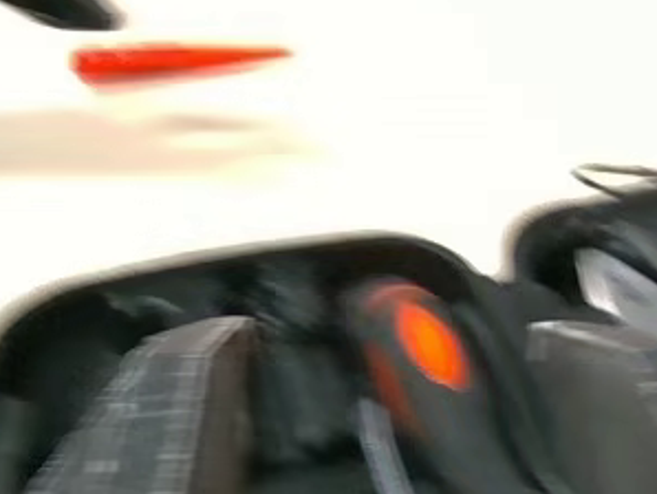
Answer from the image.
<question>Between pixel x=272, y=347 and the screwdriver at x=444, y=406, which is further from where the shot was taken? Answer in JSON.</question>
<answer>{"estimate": "pixel x=272, y=347"}</answer>
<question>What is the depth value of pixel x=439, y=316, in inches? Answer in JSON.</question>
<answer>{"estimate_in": 9.4}</answer>
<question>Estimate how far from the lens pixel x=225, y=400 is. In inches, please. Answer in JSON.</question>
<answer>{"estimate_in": 3.3}</answer>
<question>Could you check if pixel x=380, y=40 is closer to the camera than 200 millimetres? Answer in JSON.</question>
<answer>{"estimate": false}</answer>
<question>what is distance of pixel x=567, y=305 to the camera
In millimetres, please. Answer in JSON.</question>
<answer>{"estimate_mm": 249}</answer>
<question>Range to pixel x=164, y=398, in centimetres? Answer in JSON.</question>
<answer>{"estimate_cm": 7.9}</answer>
